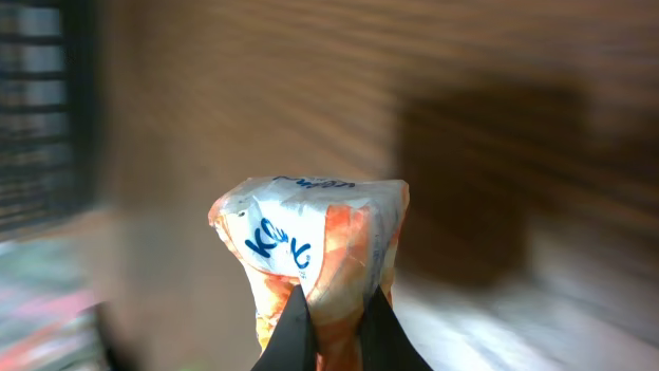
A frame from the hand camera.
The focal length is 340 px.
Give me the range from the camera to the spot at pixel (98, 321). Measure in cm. Approximately 60.5 centimeters.
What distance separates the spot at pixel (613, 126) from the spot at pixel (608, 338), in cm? Approximately 5.6 centimeters.
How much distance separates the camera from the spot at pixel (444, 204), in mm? Approximately 120 millimeters.
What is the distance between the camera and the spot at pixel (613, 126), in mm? Approximately 86 millimeters.
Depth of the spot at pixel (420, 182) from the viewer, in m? Approximately 0.125 meters.
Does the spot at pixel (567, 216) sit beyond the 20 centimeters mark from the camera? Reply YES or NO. NO.
